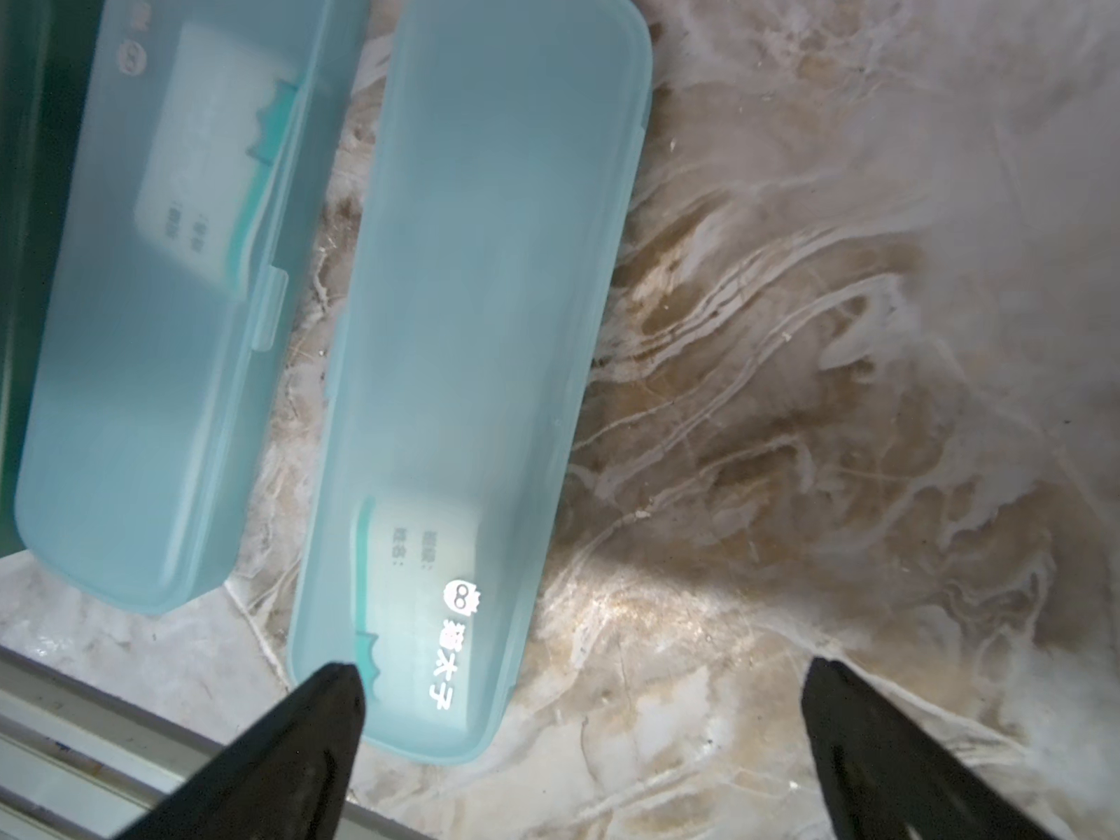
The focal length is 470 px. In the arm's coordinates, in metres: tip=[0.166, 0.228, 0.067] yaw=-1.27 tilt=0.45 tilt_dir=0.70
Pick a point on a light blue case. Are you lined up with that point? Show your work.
Light blue case: pixel (220, 80)
Where the gripper would land: (621, 579)
Offset right in the picture ~ -0.117 m
Offset up in the picture ~ 0.142 m
Picture right, in the arm's axes = (cos(yaw), sin(yaw)) = (cos(-1.27), sin(-1.27)) = (0.296, -0.955)
Picture up, in the arm's axes = (-sin(yaw), cos(yaw)) = (0.955, 0.296)
Move = offset right * picture right + offset up * picture up = -0.117 * (0.296, -0.955) + 0.142 * (0.955, 0.296) = (0.101, 0.154) m
Goal = tip + move = (0.166, 0.228) + (0.101, 0.154) = (0.267, 0.382) m
Length of the move = sqrt(0.101**2 + 0.154**2) = 0.184 m
Lined up (within 0.02 m)? 0.184 >= 0.02, so no
